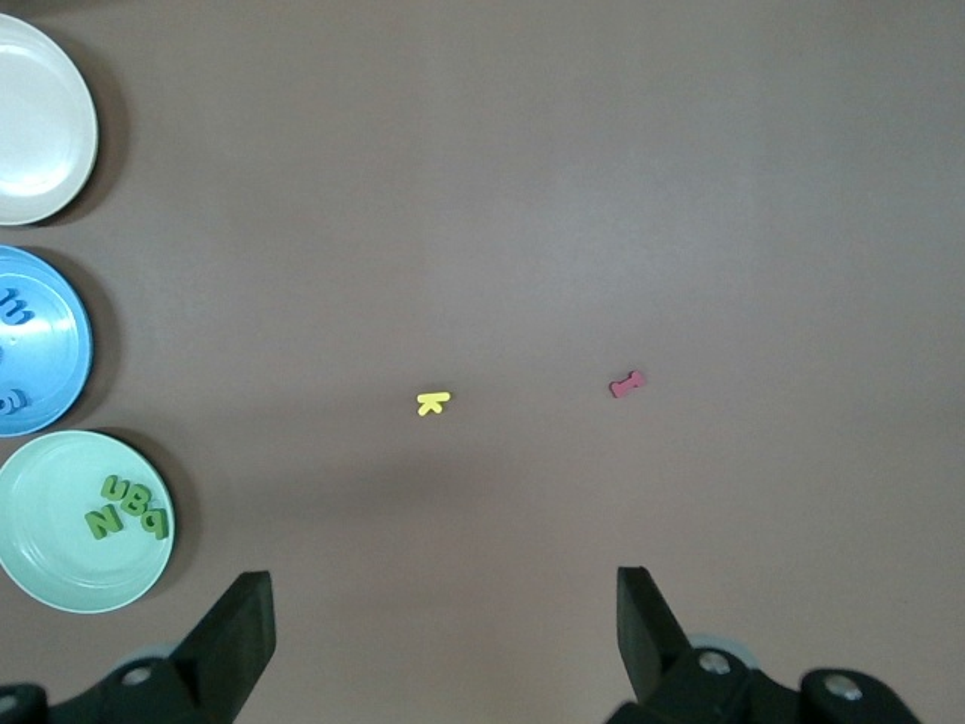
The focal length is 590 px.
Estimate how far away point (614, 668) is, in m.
0.630
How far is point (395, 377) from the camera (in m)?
0.605
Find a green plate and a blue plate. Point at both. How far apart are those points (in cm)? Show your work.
Green plate: at (55, 557), depth: about 63.0 cm
Blue plate: at (45, 328), depth: about 60.7 cm
Gap in the image plane: about 24.9 cm
Depth gap = 63.0 - 60.7 = 2.3 cm
Straight-line distance = sqrt(gap in the image plane^2 + depth gap^2) = sqrt(24.9^2 + 2.3^2) = 25.0 cm
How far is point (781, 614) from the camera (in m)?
0.617
